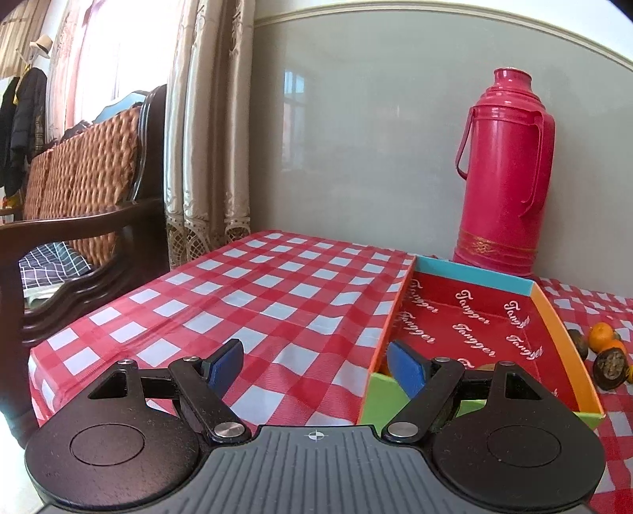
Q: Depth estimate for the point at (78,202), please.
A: 72.9 cm.
